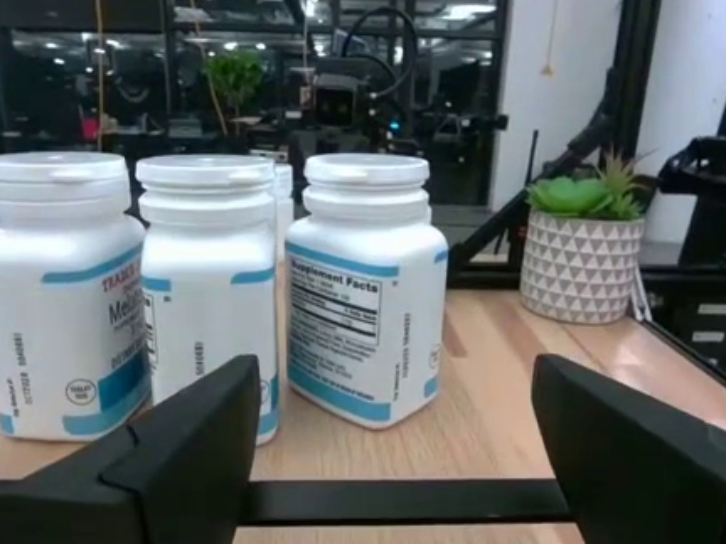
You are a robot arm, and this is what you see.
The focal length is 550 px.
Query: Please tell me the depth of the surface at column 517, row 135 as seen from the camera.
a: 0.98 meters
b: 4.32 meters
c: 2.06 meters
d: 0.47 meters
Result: b
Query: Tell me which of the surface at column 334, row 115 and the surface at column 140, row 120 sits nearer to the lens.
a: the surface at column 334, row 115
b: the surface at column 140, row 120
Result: a
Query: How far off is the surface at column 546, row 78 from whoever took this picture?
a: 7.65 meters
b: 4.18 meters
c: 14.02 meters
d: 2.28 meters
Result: b
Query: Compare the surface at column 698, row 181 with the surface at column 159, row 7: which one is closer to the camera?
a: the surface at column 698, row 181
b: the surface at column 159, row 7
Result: a
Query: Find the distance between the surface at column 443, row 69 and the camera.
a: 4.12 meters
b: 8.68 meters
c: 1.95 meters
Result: a
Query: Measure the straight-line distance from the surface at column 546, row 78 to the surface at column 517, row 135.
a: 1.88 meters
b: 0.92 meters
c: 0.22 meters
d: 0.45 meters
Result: d
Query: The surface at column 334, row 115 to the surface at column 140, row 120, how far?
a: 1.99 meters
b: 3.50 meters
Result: b
